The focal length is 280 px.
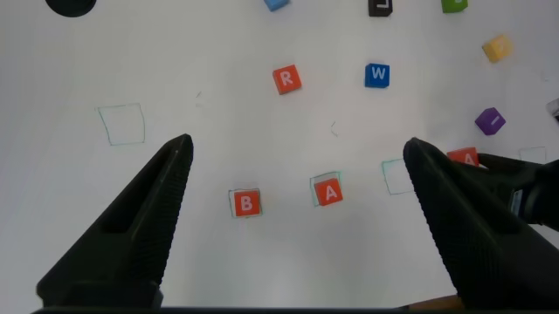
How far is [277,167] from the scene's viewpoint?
0.376m

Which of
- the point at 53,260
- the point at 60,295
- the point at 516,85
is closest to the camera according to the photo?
the point at 60,295

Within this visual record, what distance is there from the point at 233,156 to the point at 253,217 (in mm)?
84

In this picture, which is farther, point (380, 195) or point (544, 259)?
point (380, 195)

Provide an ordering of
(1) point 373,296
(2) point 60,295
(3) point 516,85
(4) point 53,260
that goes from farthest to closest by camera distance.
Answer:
(3) point 516,85
(1) point 373,296
(4) point 53,260
(2) point 60,295

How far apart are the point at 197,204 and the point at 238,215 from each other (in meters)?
0.055

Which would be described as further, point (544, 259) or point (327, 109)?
point (327, 109)

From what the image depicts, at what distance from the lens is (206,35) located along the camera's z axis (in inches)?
14.48

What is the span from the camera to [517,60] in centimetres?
44.1

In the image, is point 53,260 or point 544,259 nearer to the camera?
point 544,259

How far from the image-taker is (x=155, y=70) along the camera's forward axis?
35.7cm

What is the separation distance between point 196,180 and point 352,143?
0.709 ft

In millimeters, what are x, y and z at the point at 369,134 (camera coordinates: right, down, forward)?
(135, -30, 398)

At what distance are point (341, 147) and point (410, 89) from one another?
139mm

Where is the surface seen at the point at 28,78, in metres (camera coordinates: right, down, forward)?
(-0.295, -0.093, 0.335)

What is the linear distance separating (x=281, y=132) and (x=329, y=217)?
13.4 cm

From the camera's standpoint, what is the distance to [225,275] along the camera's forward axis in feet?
1.185

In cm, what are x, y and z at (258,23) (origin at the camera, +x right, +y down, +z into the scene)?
(-2.2, -17.8, 37.8)

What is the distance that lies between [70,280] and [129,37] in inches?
14.40

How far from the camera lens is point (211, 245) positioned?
1.181 feet

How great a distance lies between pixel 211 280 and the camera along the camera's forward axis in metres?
0.358

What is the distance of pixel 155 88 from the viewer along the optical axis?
1.169 ft

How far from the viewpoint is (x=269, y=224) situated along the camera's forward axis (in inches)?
14.65
